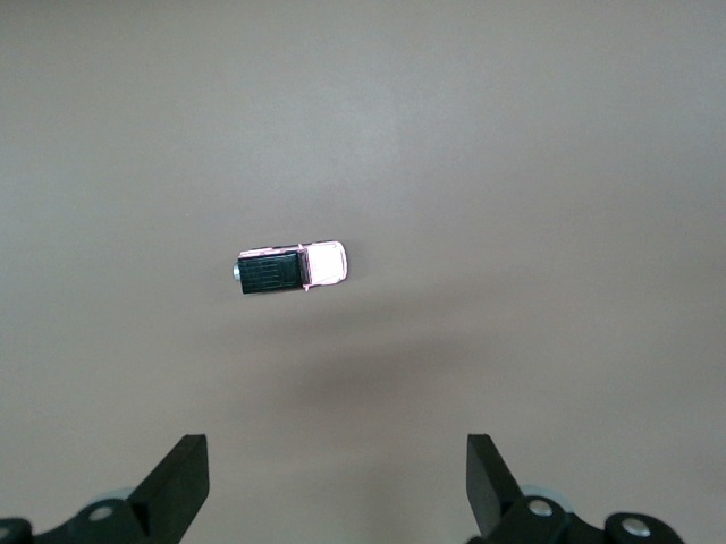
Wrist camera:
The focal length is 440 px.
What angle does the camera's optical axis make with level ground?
about 81 degrees
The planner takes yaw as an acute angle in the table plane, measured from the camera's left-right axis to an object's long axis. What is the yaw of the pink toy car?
about 4 degrees
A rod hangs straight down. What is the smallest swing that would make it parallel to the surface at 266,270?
about 89 degrees
